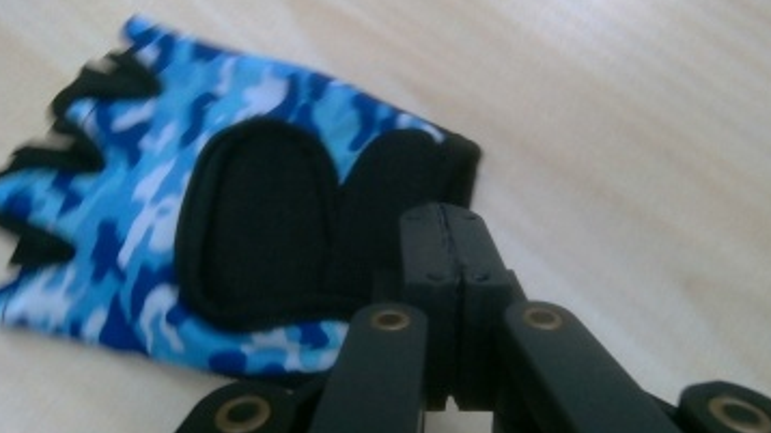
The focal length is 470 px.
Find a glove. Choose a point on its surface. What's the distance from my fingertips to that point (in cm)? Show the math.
Where the fingertips would meet: at (430, 238), depth ≈ 11.2 cm
Glove: at (201, 220), depth ≈ 11.1 cm
Ahead = object depth - fingertip depth = 11.1 - 11.2 = -0.1 cm
Right of the fingertips ≈ -5.4 cm
Down from the fingertips ≈ -0.4 cm
Straight-line distance = sqrt(ahead^2 + right^2 + down^2) = sqrt((-0.1)^2 + (-5.4)^2 + (-0.4)^2) = 5.4 cm
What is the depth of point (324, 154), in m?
0.12
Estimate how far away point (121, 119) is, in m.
0.14
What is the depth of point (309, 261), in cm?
11.2
